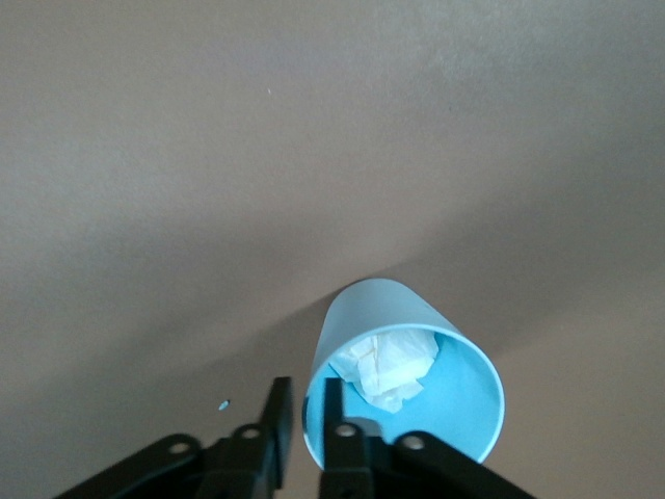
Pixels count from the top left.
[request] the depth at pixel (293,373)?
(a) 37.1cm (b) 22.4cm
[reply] (b)
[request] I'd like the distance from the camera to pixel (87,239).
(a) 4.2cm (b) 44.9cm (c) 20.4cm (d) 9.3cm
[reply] (c)
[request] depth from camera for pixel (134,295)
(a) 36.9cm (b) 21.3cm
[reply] (b)
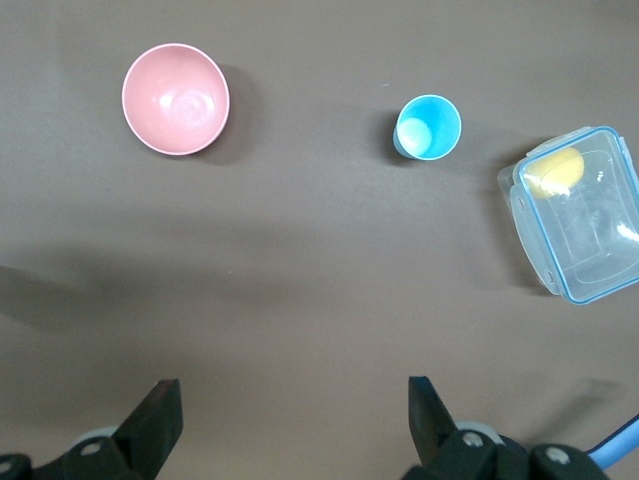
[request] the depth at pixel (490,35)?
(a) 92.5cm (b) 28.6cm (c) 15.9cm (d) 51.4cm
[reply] (d)
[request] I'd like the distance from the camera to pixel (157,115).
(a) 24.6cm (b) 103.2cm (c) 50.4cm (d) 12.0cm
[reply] (c)
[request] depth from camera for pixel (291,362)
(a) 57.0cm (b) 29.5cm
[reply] (a)
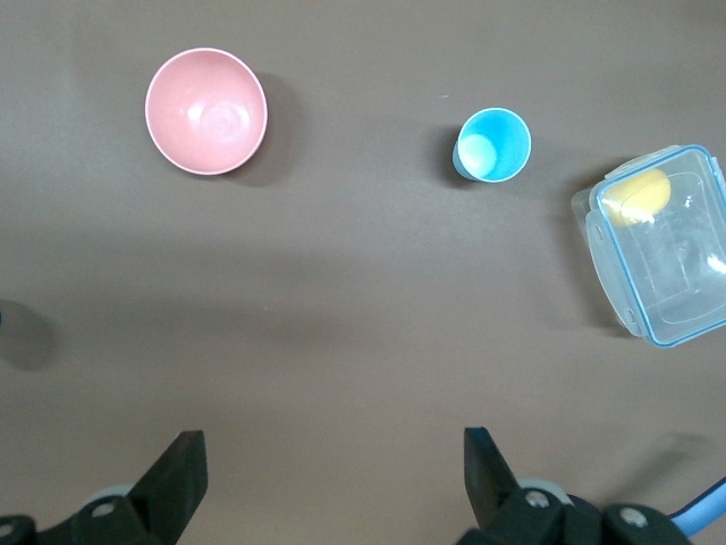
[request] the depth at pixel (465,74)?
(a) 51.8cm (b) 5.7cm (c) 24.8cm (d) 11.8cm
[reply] (a)
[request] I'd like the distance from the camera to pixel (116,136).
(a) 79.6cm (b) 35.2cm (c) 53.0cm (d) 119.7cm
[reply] (c)
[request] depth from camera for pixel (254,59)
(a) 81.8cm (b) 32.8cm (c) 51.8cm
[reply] (c)
